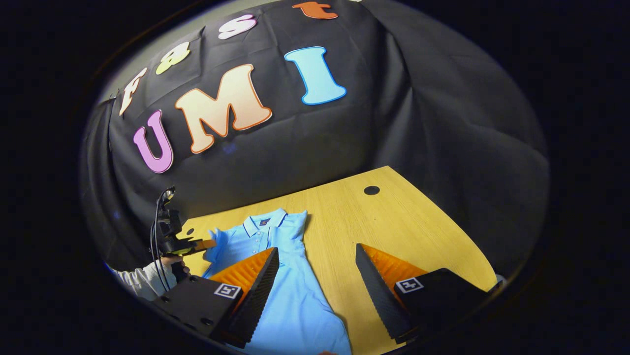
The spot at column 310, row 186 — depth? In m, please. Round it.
0.64m
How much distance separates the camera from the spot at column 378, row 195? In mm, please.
471mm
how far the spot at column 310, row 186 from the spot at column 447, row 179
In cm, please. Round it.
67cm
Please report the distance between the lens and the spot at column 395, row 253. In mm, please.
274mm
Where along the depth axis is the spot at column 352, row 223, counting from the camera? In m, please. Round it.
0.40m
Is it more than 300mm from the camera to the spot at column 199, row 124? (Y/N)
Y
